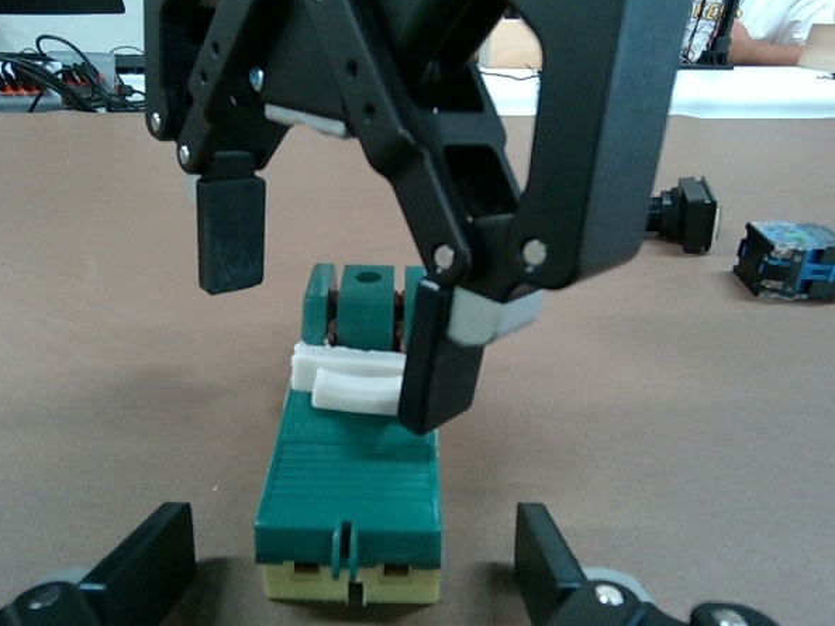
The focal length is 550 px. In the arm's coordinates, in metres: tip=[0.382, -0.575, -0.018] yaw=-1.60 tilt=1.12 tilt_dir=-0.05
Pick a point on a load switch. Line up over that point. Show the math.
Load switch: at (352, 492)
Spot straight below the gripper: (354, 534)
Gap right in the picture: about 0.002 m
Gap up in the picture: about -0.019 m, ignoring height (the point only appears above the landing spot because of the viewpoint)
Picture right, in the arm's axes = (cos(yaw), sin(yaw)) = (cos(-1.60), sin(-1.60)) = (-0.029, -1.000)
Picture up, in the arm's axes = (-sin(yaw), cos(yaw)) = (1.000, -0.029)
Move = gap right * picture right + gap up * picture up = 0.002 * (-0.029, -1.000) + (-0.019) * (1.000, -0.029) = (-0.019, -0.001) m
Goal = tip + move = (0.382, -0.575) + (-0.019, -0.001) = (0.363, -0.576) m
Length of the move = sqrt((-0.019)^2 + (-0.001)^2) = 0.019 m
Already lined up (within 0.02 m)? 0.019 < 0.02, so yes
